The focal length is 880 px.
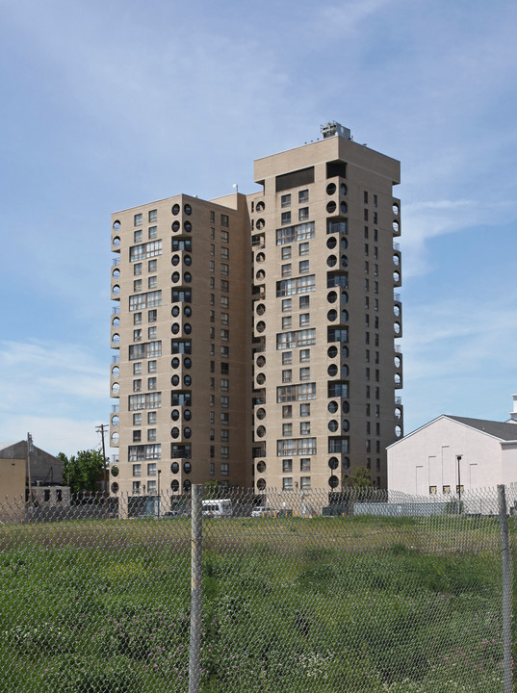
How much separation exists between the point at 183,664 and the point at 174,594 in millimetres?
1665

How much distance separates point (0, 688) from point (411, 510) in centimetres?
790

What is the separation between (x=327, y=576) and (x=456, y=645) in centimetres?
182

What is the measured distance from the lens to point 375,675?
10039 mm

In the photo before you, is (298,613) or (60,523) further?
(298,613)

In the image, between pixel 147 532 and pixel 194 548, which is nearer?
pixel 194 548

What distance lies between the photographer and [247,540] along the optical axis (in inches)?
421

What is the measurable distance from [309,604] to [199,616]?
318 centimetres

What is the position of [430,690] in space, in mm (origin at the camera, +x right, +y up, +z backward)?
(1997, -3989, -10211)

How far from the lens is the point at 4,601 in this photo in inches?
409

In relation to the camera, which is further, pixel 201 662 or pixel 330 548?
pixel 330 548

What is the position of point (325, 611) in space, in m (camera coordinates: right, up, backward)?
(0.78, -3.06, -10.18)

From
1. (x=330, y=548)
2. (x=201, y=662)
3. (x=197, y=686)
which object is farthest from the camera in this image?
(x=330, y=548)

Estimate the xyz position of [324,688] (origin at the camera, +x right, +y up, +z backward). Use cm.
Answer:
(72, -371, -955)

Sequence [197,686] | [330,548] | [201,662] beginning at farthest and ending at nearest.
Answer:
[330,548] → [201,662] → [197,686]

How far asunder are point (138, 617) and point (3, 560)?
1608mm

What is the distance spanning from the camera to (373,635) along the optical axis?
10.2 m

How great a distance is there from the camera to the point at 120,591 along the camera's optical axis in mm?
10469

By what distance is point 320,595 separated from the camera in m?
10.5

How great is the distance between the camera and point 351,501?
40.2 feet

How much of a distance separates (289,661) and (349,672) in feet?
2.79

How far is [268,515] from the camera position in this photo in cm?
1169

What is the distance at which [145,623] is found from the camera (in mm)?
9664
